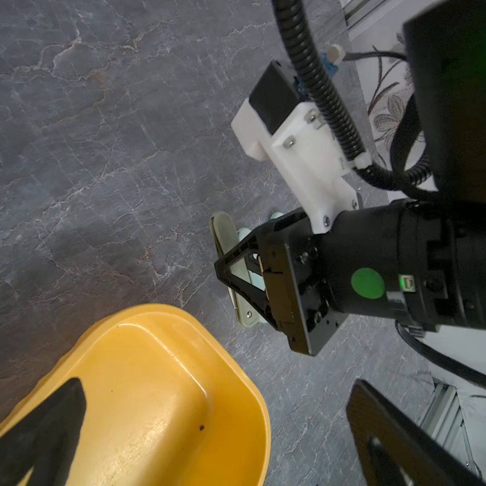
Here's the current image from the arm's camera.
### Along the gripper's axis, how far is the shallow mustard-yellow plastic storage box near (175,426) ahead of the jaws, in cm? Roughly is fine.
7 centimetres

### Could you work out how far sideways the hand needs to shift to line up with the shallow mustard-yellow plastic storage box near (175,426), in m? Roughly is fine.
left: 0.03 metres

